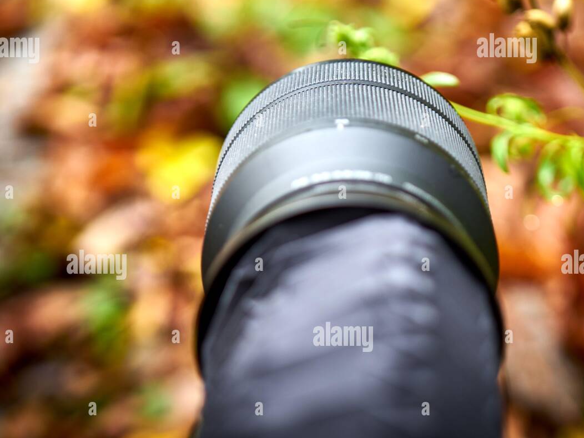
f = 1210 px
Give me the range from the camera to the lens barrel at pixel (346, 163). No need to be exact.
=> 42 cm from the camera.
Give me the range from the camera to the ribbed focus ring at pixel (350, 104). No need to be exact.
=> Roughly 44 cm.
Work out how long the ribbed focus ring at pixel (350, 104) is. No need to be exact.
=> Approximately 8 cm.
